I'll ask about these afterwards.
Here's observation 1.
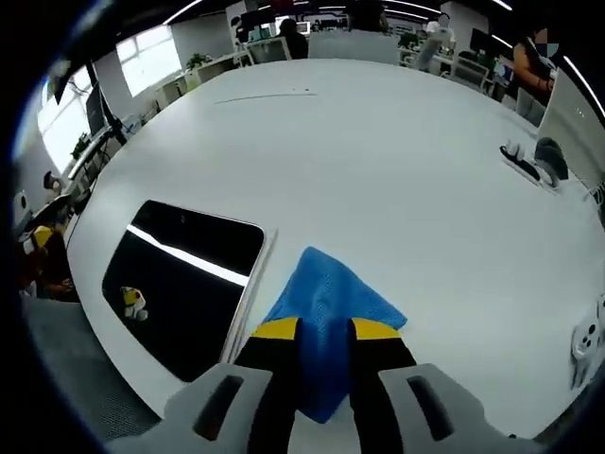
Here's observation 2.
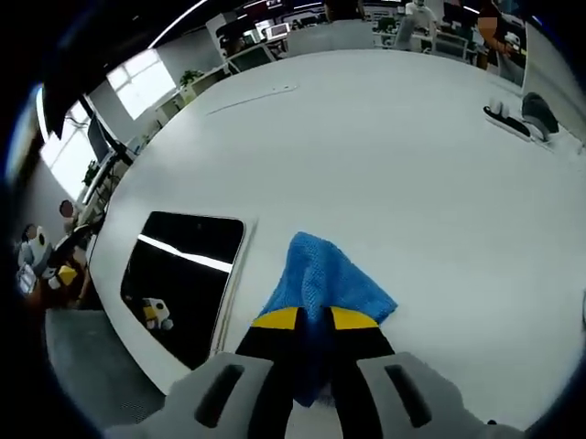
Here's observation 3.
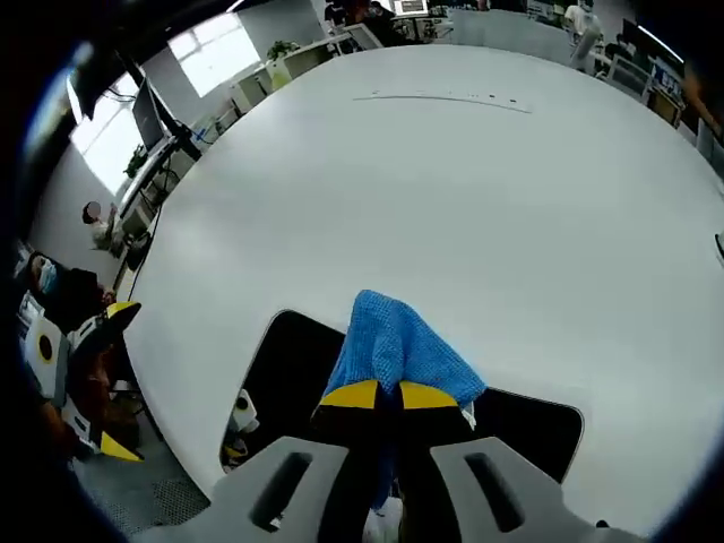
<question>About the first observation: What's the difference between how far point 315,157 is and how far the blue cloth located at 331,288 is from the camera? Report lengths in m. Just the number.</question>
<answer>0.116</answer>
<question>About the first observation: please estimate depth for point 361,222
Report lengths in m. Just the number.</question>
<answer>0.173</answer>
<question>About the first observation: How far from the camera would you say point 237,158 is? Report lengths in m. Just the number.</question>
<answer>0.243</answer>
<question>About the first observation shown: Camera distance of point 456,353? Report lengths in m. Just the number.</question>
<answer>0.103</answer>
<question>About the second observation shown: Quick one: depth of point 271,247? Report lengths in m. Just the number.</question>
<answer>0.162</answer>
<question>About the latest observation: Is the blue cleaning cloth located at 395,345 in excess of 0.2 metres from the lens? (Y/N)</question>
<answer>N</answer>
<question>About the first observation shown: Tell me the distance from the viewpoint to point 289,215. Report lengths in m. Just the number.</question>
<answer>0.183</answer>
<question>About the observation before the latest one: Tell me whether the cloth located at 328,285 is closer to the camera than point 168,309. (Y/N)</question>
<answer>Y</answer>
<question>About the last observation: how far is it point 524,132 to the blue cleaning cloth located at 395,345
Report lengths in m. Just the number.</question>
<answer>0.288</answer>
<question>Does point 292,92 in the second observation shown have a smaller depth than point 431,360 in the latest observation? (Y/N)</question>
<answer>N</answer>
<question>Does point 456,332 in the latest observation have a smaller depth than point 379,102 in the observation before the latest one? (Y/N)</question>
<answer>Y</answer>
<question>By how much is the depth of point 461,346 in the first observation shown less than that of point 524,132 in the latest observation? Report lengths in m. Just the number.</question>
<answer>0.104</answer>
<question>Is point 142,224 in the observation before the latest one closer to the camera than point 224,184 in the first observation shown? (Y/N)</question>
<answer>N</answer>
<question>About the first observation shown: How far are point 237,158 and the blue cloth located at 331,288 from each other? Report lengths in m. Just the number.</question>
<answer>0.216</answer>
